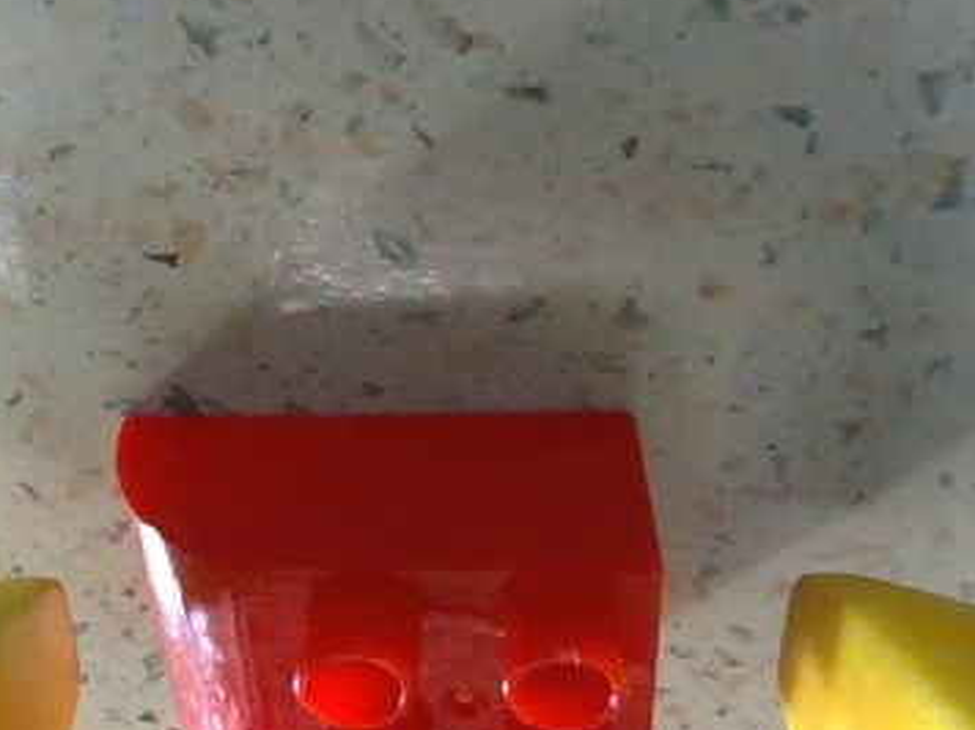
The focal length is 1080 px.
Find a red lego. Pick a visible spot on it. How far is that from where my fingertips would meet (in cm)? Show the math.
Where the fingertips would meet: at (426, 629), depth ≈ 9.3 cm
Red lego: at (410, 605), depth ≈ 8.3 cm
Forward = object depth − fingertip depth = 8.3 − 9.3 = -1.0 cm
Right of the fingertips ≈ -0.1 cm
Down from the fingertips ≈ -0.6 cm
Straight-line distance = √(forward² + right² + down²) = √((-1.0)² + (-0.1)² + (-0.6)²) = 1.2 cm
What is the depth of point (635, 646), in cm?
8.4
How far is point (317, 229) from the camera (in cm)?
9.1
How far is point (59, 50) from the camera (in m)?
0.084
